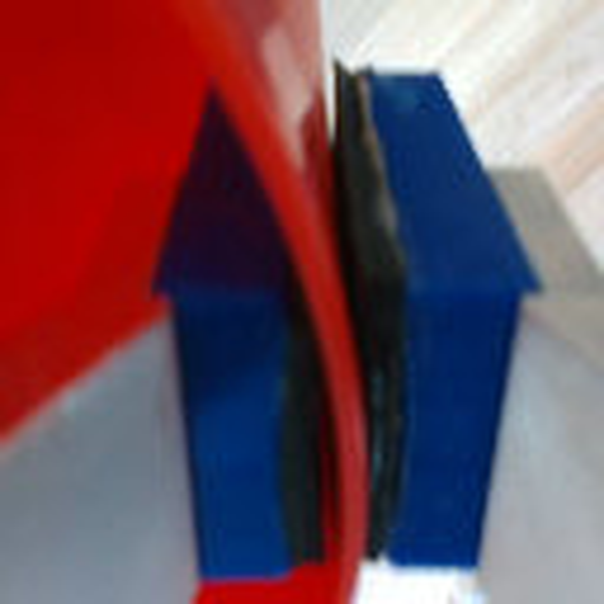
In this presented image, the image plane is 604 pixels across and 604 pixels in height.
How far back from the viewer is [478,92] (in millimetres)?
329

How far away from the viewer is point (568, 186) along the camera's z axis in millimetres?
359

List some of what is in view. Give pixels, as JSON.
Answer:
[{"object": "red cup wall", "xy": [143, 214]}]

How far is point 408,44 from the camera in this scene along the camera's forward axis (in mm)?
313

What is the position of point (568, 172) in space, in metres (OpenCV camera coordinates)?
(0.161, -0.058, 0.356)

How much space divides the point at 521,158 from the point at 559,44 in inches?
1.96

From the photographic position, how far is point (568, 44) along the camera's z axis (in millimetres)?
328

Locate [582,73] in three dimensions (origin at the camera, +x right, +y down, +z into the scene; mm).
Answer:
(159, -97, 335)

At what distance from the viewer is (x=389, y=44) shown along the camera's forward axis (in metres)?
0.311

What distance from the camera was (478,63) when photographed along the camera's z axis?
12.73 inches

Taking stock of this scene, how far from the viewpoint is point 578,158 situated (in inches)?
13.91

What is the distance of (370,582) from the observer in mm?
437
